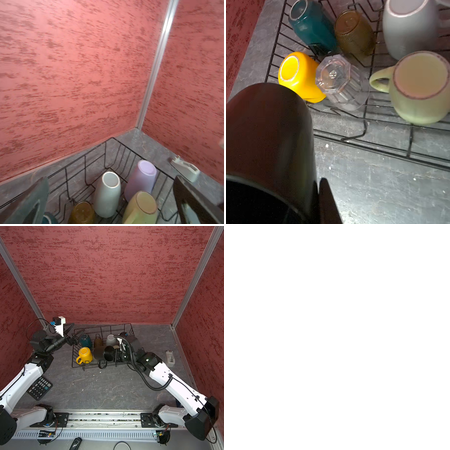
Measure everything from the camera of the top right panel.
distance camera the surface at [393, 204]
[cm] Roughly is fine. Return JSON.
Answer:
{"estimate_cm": 32}
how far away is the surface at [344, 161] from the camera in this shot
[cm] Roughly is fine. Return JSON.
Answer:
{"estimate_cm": 36}
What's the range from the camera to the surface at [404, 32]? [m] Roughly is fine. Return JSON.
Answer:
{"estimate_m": 0.25}
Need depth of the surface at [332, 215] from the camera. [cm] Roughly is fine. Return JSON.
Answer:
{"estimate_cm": 7}
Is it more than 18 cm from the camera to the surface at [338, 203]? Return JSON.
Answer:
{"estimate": true}
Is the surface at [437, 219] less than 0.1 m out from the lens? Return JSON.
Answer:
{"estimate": false}
